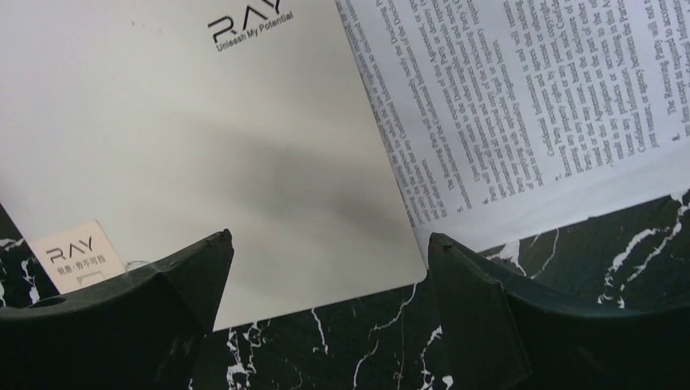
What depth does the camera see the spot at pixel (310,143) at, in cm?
18.3 cm.
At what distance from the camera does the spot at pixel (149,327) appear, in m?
Maybe 0.086 m.
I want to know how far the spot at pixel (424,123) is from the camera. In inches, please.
The camera is 6.7 in from the spot at pixel (424,123).
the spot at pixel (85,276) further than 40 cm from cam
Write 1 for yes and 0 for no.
0
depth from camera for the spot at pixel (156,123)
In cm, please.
About 19.4 cm from the camera.
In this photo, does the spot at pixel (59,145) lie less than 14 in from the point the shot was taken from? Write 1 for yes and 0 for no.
1
